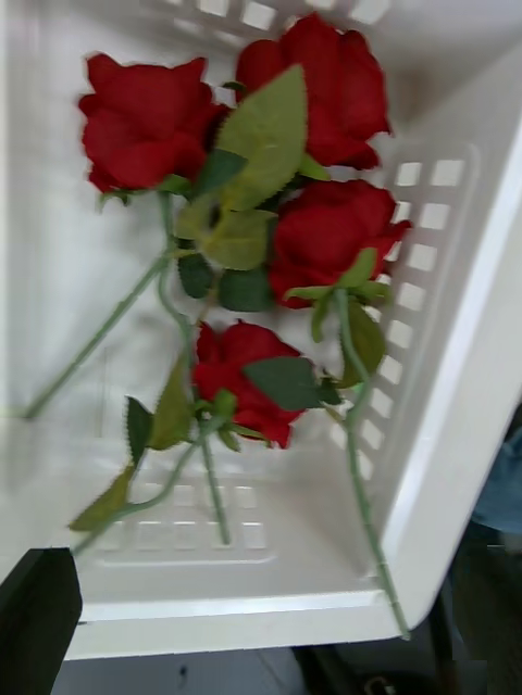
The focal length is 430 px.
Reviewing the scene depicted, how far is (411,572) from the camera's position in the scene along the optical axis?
1.500 feet

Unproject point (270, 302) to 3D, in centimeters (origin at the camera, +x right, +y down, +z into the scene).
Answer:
(0.9, -2.8, 26.1)

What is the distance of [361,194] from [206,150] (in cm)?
8.9

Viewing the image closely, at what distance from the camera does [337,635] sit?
47.0cm

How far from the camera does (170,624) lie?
418mm

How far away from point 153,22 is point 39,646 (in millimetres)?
288

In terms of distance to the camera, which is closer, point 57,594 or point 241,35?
point 57,594

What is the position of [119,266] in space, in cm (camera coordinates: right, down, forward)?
(-9.1, -5.5, 28.6)

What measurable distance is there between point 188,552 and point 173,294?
0.177m

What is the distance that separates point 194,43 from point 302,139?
0.352 ft

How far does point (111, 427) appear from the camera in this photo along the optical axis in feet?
1.067

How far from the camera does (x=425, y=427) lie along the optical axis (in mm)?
259

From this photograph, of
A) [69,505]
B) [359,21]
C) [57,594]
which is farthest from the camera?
[69,505]

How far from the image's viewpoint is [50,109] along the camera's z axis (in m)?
0.249

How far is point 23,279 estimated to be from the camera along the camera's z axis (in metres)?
0.262

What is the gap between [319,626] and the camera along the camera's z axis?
0.460 metres

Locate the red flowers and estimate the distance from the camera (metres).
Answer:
(262, 232), 0.232 metres

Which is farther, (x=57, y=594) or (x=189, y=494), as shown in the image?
(x=189, y=494)
